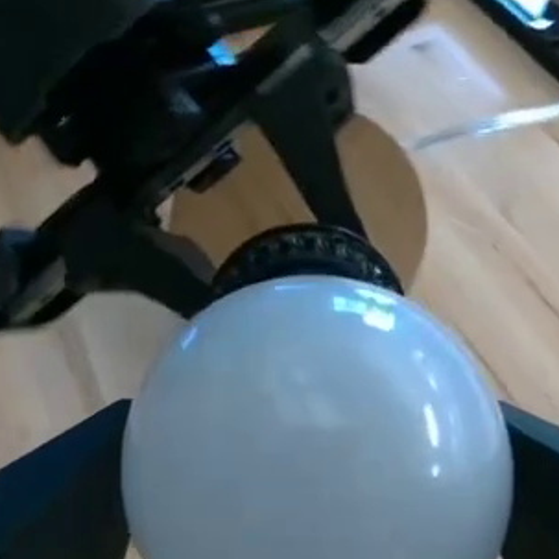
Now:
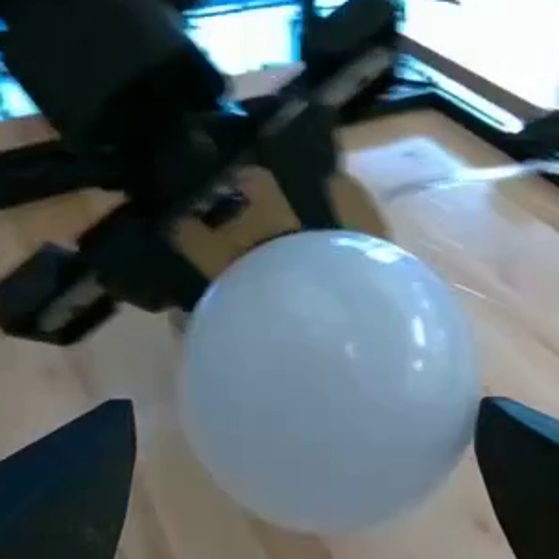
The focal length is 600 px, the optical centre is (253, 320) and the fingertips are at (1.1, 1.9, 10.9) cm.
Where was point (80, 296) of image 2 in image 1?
[47, 283]
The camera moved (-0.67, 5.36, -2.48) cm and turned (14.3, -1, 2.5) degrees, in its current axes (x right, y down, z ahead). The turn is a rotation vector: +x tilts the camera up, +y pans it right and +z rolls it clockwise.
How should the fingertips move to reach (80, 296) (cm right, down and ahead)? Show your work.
Match in image 1: (47, 283)
Lens distortion: small
With the camera's turn undone = (47, 283) rotated by (-14.3, 1, -2.5) degrees = (57, 443)
Shift in y = 443 - 296 = 147 px
Pixels from centre = 443 - 320 = 123 px
Depth = (focal length * move down - pixels from centre * move ahead) / shift = (600 * 5.36 - 123 * (-2.48)) / 147 = (3216 - (-305.04)) / 147 = 3521.04 / 147 = 24.0 cm
Right of the camera = (x - centre x) * depth / focal length = (80 - 253) * 24.0 / 600 = -6.9 cm
Down from the camera = (y - centre y) * depth / focal length = (296 - 320) * 24.0 / 600 = -1.0 cm
From the fingertips = (right, down, depth) - fingertips = (-6.9, -1.0, 24.0) - (1.1, 1.9, 10.9) = (-8.0, -2.9, 13.1) cm
Is that point where the fingertips would close? no
